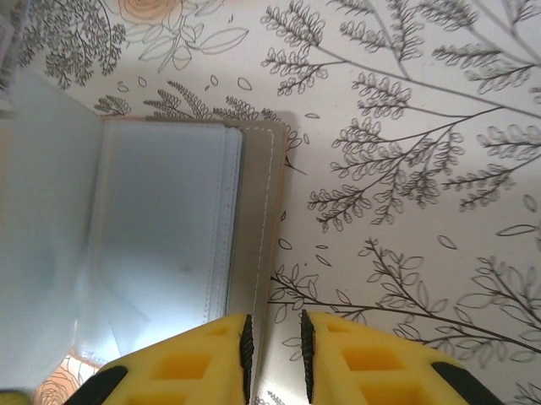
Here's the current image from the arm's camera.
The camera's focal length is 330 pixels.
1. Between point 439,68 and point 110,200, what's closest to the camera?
Point 439,68.
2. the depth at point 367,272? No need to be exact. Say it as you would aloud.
One hundred four millimetres.
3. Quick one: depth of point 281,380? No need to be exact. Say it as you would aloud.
One hundred eleven millimetres.
